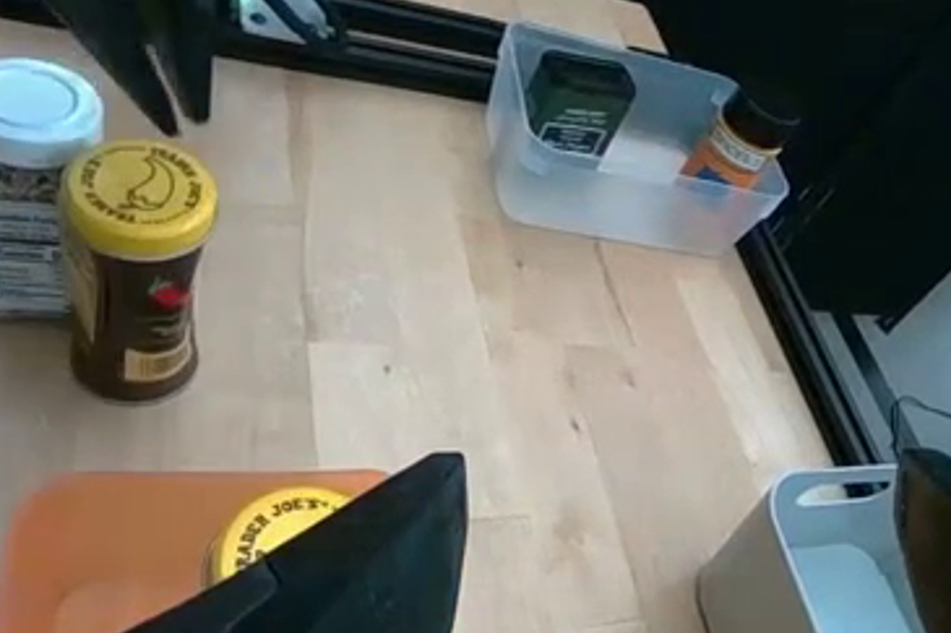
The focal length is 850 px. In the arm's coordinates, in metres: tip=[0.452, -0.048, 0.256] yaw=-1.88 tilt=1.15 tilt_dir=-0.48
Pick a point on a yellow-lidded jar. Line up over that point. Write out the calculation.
Yellow-lidded jar: pixel (277, 504)
Going straight down, the gripper lands: below the image
Offset right in the image ~ -0.055 m
Offset up in the image ~ 0.070 m
Image right, in the arm's axes = (cos(yaw), sin(yaw)) = (cos(-1.88), sin(-1.88)) = (-0.304, -0.953)
Image up, in the arm's axes = (-sin(yaw), cos(yaw)) = (0.953, -0.304)
Move = offset right * image right + offset up * image up = -0.055 * (-0.304, -0.953) + 0.070 * (0.953, -0.304) = (0.083, 0.031) m
New position = tip + move = (0.452, -0.048) + (0.083, 0.031) = (0.535, -0.017) m
Distance to move = sqrt(0.083**2 + 0.031**2) = 0.089 m
Lined up before the move (within 0.02 m)? 0.089 >= 0.02, so no
